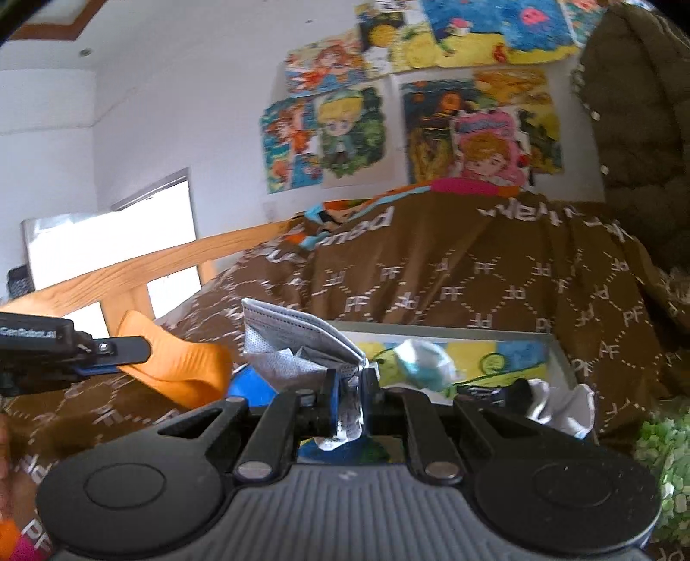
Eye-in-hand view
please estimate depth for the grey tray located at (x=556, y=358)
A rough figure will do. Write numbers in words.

thirty-two centimetres

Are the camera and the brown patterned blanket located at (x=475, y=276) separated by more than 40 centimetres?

yes

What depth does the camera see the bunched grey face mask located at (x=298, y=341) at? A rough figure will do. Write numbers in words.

sixteen centimetres

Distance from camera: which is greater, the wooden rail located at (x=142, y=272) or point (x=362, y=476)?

the wooden rail located at (x=142, y=272)

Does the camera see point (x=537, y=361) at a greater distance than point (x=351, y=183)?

no

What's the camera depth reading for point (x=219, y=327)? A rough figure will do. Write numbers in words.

forty-three centimetres

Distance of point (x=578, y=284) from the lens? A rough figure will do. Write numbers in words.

thirty-nine centimetres

